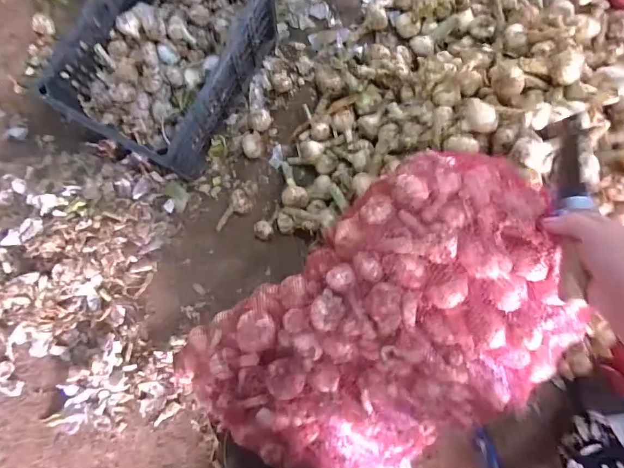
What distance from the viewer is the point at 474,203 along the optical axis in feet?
1.712

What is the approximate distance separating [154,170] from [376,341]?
0.616 meters

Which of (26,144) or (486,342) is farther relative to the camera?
(26,144)

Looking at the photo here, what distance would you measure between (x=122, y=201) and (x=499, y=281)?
2.402 ft

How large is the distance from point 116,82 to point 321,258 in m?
0.530

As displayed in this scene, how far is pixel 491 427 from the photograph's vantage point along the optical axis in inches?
36.88

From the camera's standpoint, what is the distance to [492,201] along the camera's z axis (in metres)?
0.518

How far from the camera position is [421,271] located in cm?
55.0

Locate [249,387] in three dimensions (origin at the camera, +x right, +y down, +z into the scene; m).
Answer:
(-0.109, 0.253, 0.649)

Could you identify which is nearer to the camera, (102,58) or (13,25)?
(102,58)

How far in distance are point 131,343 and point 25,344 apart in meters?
0.230

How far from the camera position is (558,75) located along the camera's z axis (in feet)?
2.243

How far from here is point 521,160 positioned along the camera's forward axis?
648mm

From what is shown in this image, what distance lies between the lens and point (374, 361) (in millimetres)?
625

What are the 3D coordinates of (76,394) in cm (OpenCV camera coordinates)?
(-51.0, 34.2, 80.1)

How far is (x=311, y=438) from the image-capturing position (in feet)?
2.148

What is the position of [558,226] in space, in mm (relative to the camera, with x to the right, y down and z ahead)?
(273, -11, 451)

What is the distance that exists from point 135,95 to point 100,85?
0.089m

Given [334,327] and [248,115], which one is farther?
[248,115]

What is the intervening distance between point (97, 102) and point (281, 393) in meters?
0.679

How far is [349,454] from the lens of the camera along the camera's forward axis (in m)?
0.666

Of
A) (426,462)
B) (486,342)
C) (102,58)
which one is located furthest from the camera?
(426,462)

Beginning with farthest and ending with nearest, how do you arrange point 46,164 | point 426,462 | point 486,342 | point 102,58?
point 426,462, point 46,164, point 102,58, point 486,342
